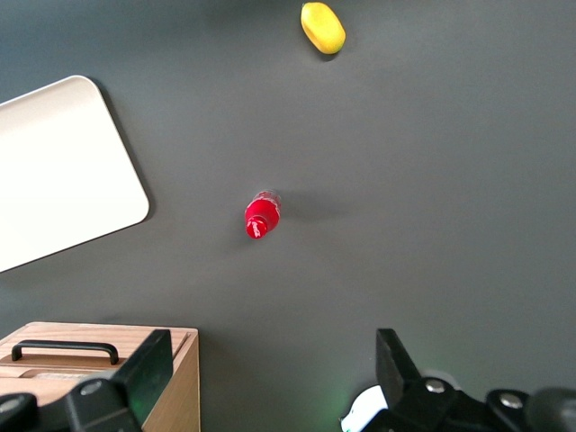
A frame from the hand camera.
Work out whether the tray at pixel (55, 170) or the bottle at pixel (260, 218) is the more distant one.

The tray

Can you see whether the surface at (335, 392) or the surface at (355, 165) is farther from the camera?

The surface at (335, 392)

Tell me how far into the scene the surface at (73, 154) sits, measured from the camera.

60.4 centimetres

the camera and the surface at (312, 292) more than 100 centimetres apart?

No

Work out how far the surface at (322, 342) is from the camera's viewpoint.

68.7 centimetres

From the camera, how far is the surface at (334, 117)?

59.8 centimetres

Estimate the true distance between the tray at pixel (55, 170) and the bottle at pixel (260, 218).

41.3 centimetres

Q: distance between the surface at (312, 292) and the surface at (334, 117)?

32.6 centimetres

